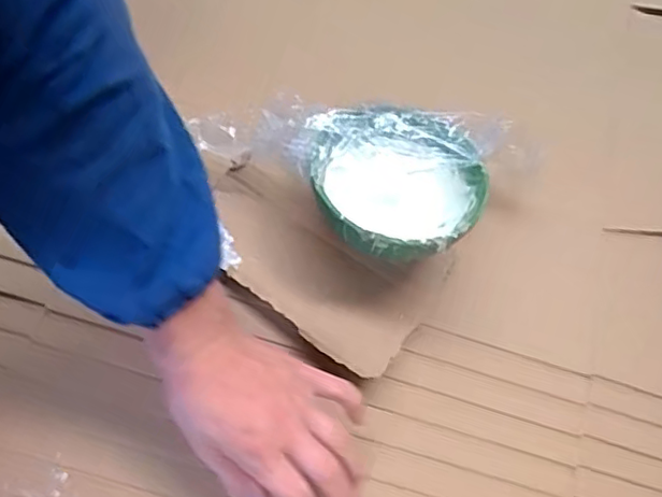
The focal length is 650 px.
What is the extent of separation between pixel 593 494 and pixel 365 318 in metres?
0.21

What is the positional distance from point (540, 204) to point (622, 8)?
0.33 m

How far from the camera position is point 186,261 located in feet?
1.28

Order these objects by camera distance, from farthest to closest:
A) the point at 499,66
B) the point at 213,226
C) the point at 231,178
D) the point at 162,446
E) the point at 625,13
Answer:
the point at 499,66
the point at 625,13
the point at 231,178
the point at 162,446
the point at 213,226

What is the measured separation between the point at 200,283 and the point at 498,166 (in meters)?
0.29

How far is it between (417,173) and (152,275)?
0.23m

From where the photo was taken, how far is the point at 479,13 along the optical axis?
2.919 ft

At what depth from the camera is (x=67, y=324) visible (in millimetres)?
502

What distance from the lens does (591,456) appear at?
0.48m

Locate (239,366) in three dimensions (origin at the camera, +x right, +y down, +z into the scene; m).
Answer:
(-0.060, 0.077, 0.425)

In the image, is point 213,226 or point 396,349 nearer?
point 213,226

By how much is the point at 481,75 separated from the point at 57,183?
758 mm

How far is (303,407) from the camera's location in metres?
0.42

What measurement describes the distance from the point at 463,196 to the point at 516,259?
7.9 centimetres

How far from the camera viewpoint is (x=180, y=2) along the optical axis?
1261 mm

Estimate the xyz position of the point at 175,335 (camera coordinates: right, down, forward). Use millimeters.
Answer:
(-100, 56, 419)

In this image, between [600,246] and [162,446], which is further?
[600,246]

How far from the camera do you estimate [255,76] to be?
1.34 m

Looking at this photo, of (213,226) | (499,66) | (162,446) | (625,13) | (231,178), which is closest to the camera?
(213,226)

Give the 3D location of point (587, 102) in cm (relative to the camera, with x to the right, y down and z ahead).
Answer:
(34.6, -19.7, 87.6)

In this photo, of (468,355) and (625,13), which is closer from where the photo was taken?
(468,355)

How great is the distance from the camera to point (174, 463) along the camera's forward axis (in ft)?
1.53

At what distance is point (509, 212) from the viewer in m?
0.56
